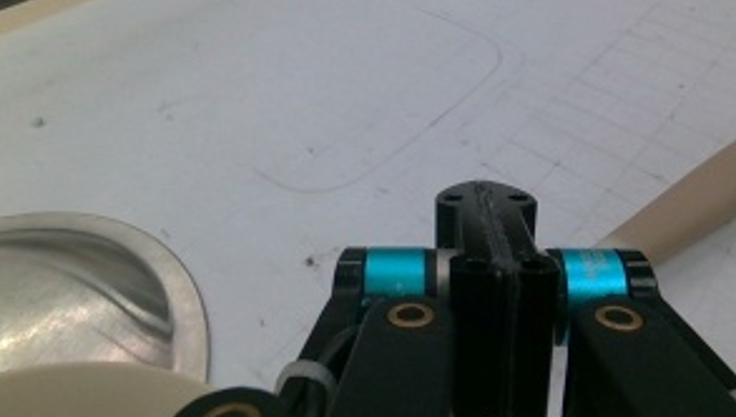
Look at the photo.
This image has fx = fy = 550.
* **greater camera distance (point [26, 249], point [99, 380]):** Point [26, 249]
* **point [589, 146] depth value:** 22.4 cm
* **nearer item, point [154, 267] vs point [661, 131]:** Point [154, 267]
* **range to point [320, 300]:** 18.4 cm
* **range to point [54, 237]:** 20.6 cm
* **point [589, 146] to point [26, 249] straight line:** 21.6 cm
